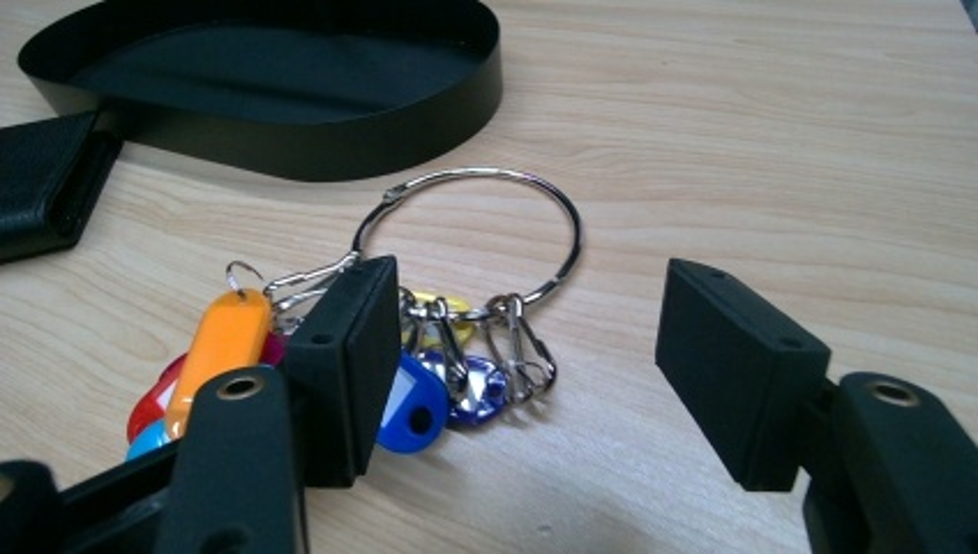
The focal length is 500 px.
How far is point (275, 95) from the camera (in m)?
0.288
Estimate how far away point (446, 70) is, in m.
0.292
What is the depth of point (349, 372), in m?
0.071
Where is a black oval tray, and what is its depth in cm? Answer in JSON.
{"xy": [347, 144], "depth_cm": 21.2}
